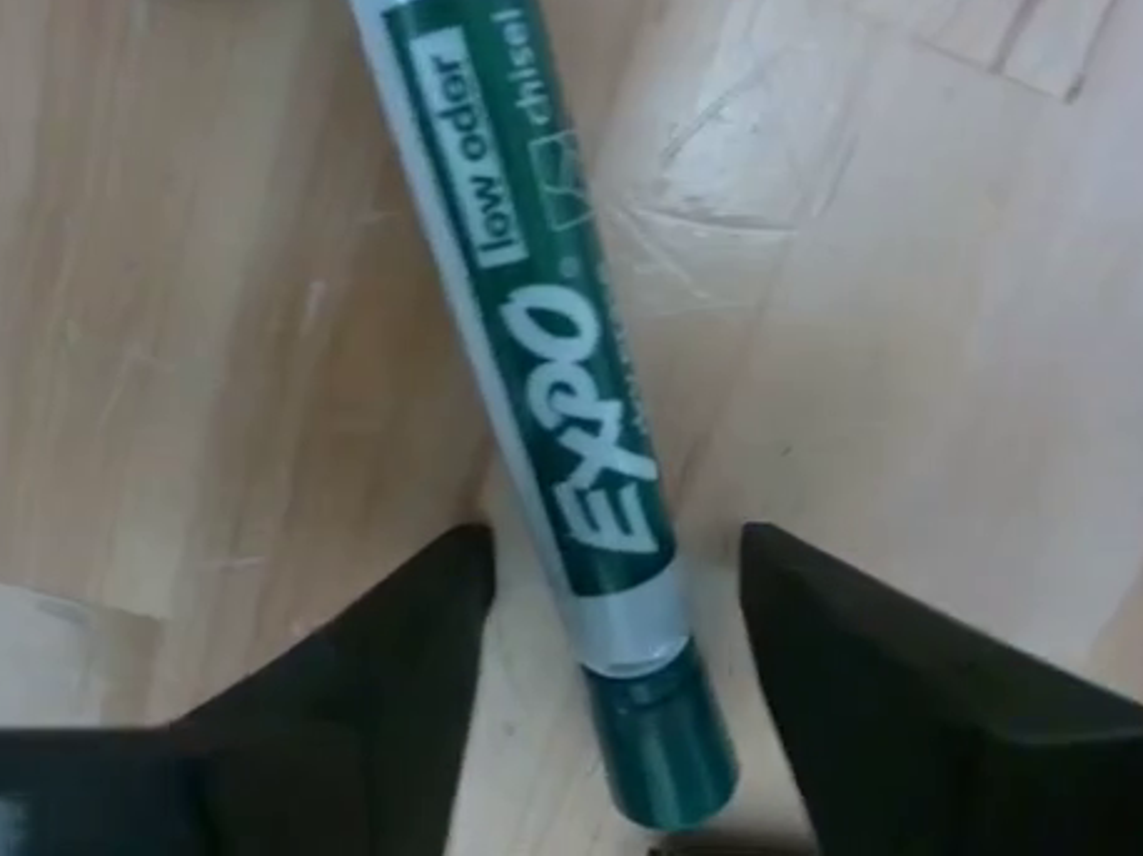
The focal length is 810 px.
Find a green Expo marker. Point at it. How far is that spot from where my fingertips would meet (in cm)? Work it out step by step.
Where the fingertips would meet: at (609, 547), depth ≈ 10.9 cm
Green Expo marker: at (447, 8), depth ≈ 6.1 cm
Ahead = object depth - fingertip depth = 6.1 - 10.9 = -4.8 cm
Right of the fingertips ≈ -1.7 cm
Down from the fingertips ≈ -4.9 cm
Total distance = √(ahead² + right² + down²) = √((-4.8)² + (-1.7)² + (-4.9)²) = 7.1 cm
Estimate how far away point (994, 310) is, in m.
0.09
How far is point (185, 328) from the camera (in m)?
0.08
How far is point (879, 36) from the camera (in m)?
0.08
